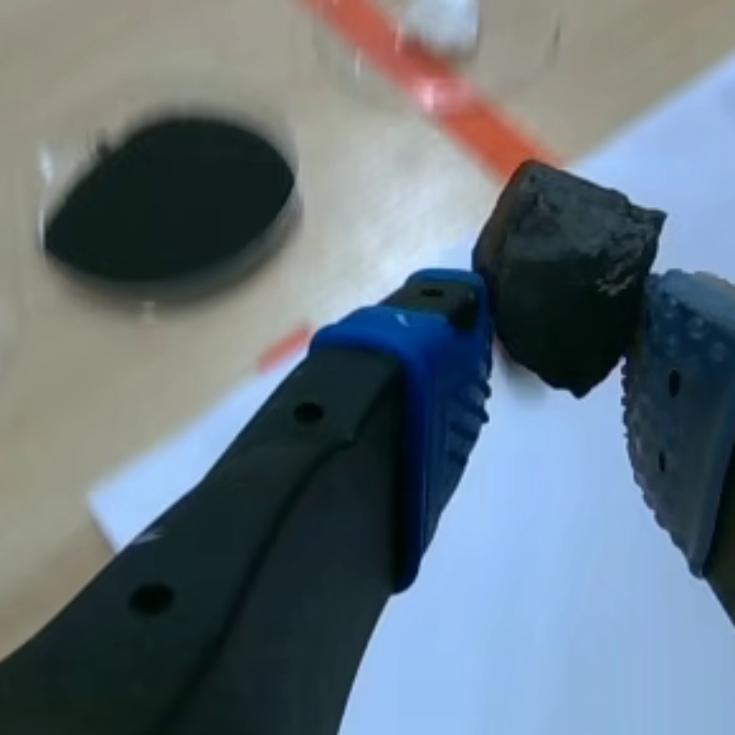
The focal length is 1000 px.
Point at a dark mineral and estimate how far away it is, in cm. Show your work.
Location: (571, 277)
Edge pixels: (477, 246), (640, 311)
Apparent size = sqrt((640 - 477)^2 + (311 - 246)^2) = 175 px
Actual size: about 2.4 cm
Depth = focal length * actual size / apparent size = 1000 * 2.4 / 175 = 13.7 cm
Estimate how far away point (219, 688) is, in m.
0.072
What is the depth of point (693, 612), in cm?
25.2
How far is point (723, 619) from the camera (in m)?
0.251
